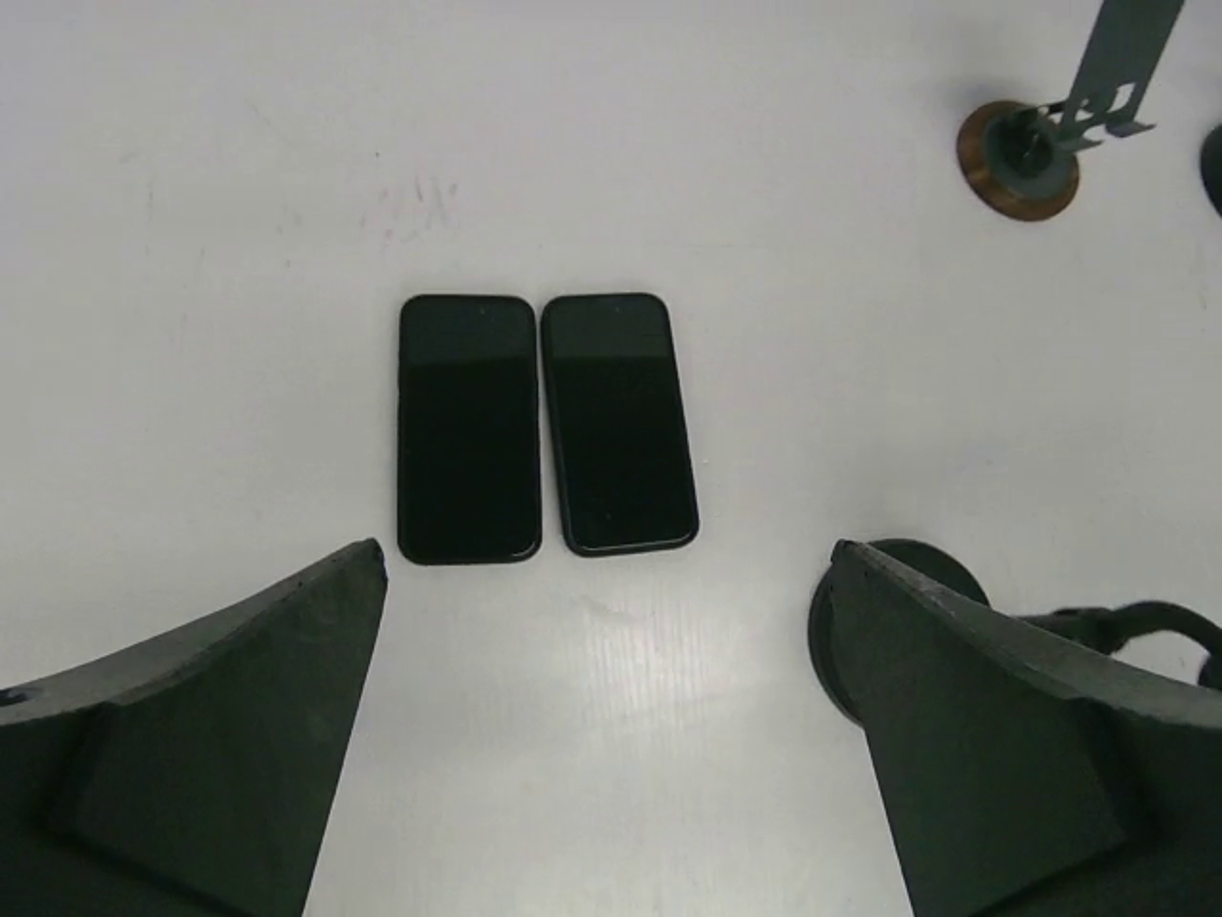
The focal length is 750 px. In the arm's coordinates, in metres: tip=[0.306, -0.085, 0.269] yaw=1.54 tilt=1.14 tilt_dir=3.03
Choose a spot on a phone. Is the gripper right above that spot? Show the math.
Phone: at (625, 478)
Where the gripper would land: (525, 619)
Error right in the image ≈ 0.052 m
Error up in the image ≈ 0.077 m
Image right, in the arm's axes = (cos(yaw), sin(yaw)) = (cos(1.54), sin(1.54)) = (0.031, 1.000)
Image up, in the arm's axes = (-sin(yaw), cos(yaw)) = (-1.000, 0.031)
Move = error right × image right + error up × image up = 0.052 × (0.031, 1.000) + 0.077 × (-1.000, 0.031) = (-0.075, 0.054) m
Target = tip + move = (0.306, -0.085) + (-0.075, 0.054) = (0.231, -0.031) m
Length of the move = √((-0.075)² + 0.054²) = 0.092 m
Lined up (within 0.02 m)? 0.092 ≥ 0.02, so no
